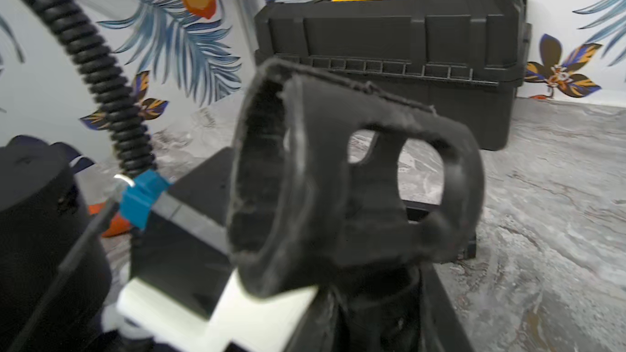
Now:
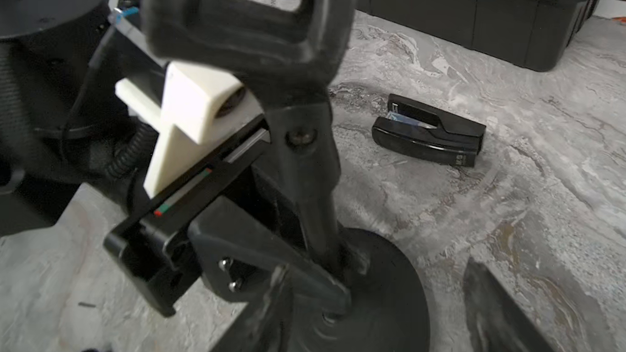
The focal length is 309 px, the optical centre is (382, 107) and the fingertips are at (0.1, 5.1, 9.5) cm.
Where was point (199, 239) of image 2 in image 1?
out of view
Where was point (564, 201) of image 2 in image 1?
[569, 272]
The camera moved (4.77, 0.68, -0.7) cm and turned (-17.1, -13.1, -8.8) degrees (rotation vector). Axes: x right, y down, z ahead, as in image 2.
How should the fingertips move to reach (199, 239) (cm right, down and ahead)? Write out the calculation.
Match in image 1: out of view, so can't triangulate
Depth by eye ≈ 13.9 cm
Right of the camera ≈ -8.2 cm
Down from the camera ≈ 5.6 cm
From the fingertips = (right, down, depth) - fingertips = (-8.2, 5.6, 13.9) - (0.1, 5.1, 9.5) = (-8.3, 0.5, 4.4) cm
Between the fingers? no
